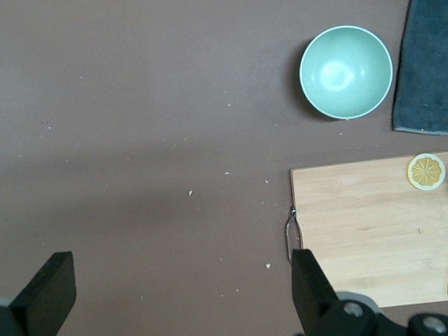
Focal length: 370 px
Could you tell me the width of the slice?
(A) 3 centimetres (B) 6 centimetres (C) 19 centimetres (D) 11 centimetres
B
